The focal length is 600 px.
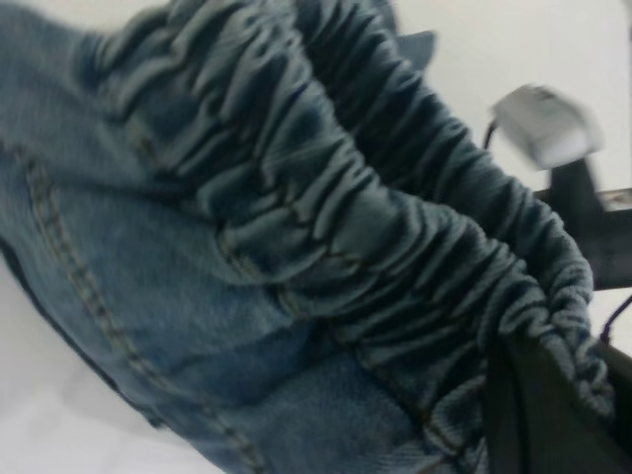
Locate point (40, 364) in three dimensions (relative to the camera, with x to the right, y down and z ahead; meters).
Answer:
(-0.141, 0.061, 0.306)

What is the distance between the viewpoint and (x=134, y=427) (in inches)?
13.32

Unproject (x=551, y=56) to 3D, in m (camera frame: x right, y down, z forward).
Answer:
(0.247, -0.203, 0.659)

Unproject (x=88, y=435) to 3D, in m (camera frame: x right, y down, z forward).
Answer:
(-0.123, 0.101, 0.321)

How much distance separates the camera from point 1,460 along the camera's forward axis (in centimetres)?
29.3

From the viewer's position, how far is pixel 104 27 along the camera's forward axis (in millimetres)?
329

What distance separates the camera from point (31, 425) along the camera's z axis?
0.30m

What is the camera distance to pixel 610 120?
0.75 meters

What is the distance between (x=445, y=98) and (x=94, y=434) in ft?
1.27

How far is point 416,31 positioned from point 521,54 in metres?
0.17

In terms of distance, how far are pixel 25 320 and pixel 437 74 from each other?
0.38 meters

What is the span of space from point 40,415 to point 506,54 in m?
0.51

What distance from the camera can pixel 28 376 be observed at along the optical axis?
302mm

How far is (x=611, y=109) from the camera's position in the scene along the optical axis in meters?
0.75

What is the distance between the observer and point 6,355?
29.6 cm

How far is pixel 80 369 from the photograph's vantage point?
319 mm

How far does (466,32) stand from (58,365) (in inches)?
17.43

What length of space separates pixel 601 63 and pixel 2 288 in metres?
0.71
